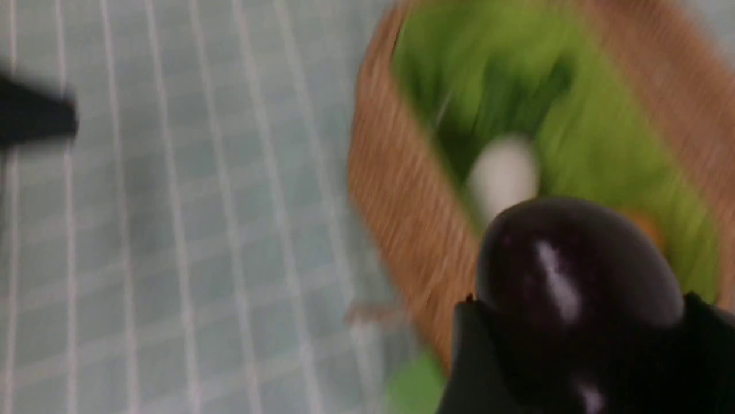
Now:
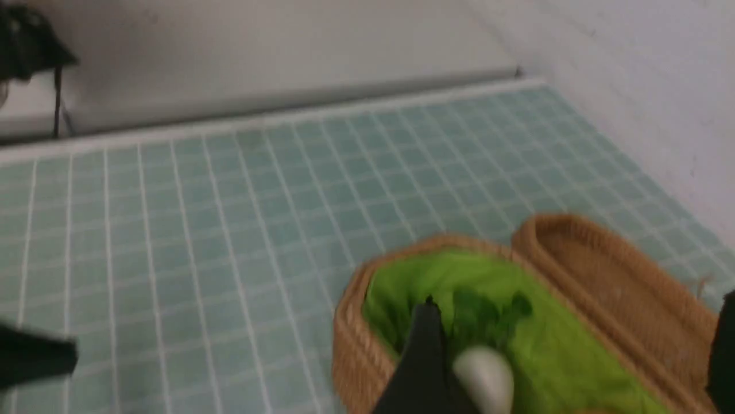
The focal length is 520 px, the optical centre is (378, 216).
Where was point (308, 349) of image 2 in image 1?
[322, 140]
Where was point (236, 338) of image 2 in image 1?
[246, 124]
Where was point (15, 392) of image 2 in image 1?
[15, 163]
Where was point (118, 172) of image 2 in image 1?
out of view
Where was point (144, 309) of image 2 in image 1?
[147, 87]
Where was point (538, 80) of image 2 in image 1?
out of view
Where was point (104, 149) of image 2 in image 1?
out of view
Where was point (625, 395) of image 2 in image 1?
[655, 191]
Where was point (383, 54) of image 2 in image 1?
out of view
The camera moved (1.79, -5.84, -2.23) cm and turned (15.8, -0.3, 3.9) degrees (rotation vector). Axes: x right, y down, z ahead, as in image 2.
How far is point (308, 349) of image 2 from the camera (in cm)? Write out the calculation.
Same point in image 1: (322, 140)
Lens distortion: small
With the camera's turn undone = (322, 140) rotated by (-15.8, 0.3, -3.9) degrees = (325, 288)
Disparity in y = 288 - 349 = -61 px
Pixels from centre = 288 - 216 = 72 px
Depth = (focal length × move down - pixels from centre × move ahead) / disparity = (520 × (-5.84) - 72 × (-2.23)) / (-61) = (-3036.8 - (-160.56)) / (-61) = -2876.24 / (-61) = 47.2 cm
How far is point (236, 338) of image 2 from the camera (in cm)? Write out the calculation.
Same point in image 1: (246, 124)
Lens distortion: small
With the camera's turn undone = (246, 124) rotated by (-15.8, 0.3, -3.9) degrees = (249, 277)
Disparity in y = 277 - 338 = -61 px
Pixels from centre = 277 - 216 = 61 px
Depth = (focal length × move down - pixels from centre × move ahead) / disparity = (520 × (-5.84) - 61 × (-2.23)) / (-61) = (-3036.8 - (-136.03)) / (-61) = -2900.77 / (-61) = 47.6 cm
